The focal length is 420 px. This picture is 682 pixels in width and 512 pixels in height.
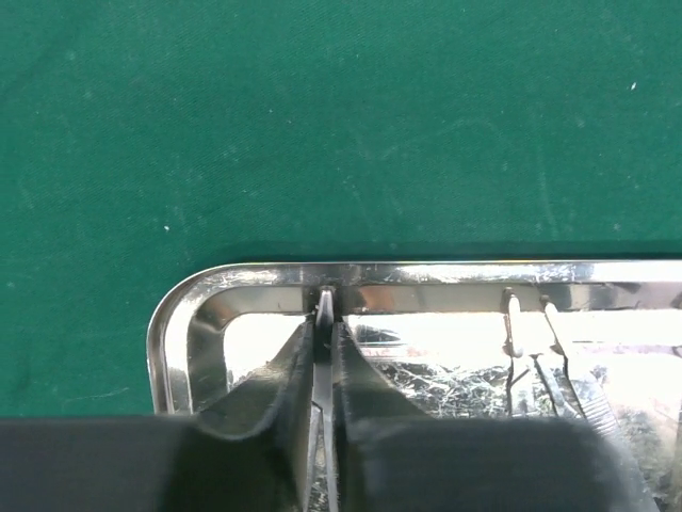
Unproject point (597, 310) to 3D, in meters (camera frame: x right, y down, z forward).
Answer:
(0.089, 0.018, 0.148)

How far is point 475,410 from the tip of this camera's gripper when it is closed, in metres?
0.067

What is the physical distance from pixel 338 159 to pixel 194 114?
0.048m

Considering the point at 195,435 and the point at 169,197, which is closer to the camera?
the point at 195,435

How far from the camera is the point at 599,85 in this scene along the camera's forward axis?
0.129 metres

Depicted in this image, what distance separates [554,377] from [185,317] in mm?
137

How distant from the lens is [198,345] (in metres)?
0.151

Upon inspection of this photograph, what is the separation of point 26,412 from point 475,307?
0.176 meters

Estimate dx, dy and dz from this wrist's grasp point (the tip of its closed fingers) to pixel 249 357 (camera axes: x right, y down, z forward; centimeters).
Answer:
(-2.8, 1.2, 0.6)

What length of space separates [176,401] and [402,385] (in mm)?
85

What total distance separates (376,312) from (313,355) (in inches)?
1.75

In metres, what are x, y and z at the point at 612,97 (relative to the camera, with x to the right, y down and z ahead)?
(0.084, -0.051, 0.130)

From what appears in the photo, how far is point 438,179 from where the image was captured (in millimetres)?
137

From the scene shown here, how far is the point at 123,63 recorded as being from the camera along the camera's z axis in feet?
0.424

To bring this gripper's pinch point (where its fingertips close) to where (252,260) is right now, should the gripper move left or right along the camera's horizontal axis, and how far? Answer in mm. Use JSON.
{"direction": "left", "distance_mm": 25}

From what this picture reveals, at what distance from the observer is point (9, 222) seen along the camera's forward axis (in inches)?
5.58

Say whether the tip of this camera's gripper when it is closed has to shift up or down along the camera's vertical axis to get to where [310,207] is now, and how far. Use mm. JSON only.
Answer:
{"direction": "up", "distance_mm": 42}

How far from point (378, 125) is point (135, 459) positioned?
0.120 metres

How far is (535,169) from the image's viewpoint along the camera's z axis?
5.35 inches

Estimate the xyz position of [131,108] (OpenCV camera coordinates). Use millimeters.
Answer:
(-70, -49, 132)

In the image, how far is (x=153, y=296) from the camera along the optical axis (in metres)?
0.148

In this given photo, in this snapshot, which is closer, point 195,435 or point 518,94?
point 195,435

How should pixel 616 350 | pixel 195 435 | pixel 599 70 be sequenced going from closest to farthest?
pixel 195 435 < pixel 599 70 < pixel 616 350

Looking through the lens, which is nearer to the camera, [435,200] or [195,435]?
[195,435]

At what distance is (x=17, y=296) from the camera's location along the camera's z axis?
148 mm

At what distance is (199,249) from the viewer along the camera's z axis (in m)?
0.143

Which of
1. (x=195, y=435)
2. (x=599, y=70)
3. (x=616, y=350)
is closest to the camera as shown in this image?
(x=195, y=435)
